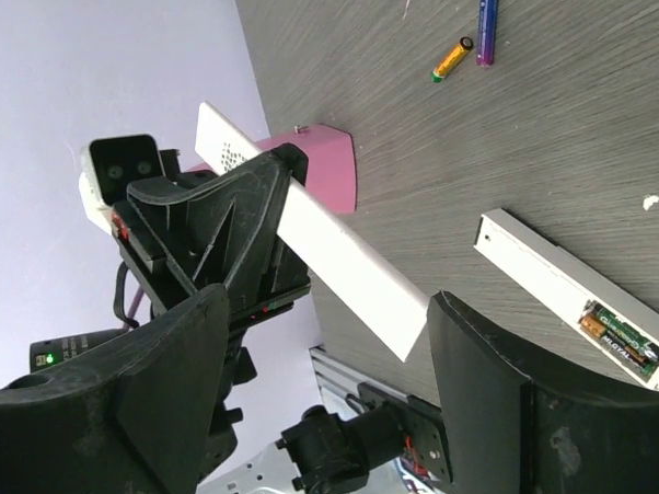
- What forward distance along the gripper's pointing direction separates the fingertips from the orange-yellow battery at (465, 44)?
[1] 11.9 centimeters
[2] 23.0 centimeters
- 2
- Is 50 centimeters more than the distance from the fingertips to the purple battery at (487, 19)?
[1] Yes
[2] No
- 1
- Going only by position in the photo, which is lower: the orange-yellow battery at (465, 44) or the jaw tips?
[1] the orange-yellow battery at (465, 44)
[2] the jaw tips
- 2
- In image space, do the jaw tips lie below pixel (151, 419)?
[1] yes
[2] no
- 2
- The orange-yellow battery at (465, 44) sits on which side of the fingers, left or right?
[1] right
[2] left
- 1
